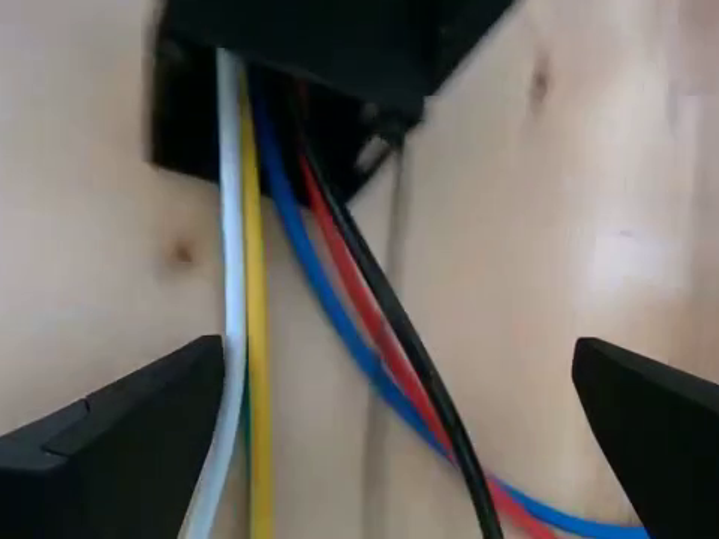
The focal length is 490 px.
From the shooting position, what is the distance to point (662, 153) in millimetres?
199

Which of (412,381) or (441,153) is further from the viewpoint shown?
(441,153)

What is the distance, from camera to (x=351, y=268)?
0.429 ft

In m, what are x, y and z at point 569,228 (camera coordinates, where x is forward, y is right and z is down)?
(0.168, 0.073, -0.014)

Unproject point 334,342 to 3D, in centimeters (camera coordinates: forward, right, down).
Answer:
(12.6, -0.6, 1.9)

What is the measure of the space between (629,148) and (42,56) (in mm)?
197

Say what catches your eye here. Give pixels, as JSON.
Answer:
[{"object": "cables", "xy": [253, 301]}]

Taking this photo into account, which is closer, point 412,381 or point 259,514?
point 259,514

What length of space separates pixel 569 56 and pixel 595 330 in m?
0.108

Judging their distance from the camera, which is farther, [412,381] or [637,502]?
[412,381]

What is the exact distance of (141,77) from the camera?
12.2cm

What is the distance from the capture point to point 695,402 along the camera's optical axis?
72mm

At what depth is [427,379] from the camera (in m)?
0.127

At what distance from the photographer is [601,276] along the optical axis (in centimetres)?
16.9

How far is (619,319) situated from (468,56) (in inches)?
4.56

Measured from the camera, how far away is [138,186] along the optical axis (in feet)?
0.380

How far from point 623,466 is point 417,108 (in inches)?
3.02

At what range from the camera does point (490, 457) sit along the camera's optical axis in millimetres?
136
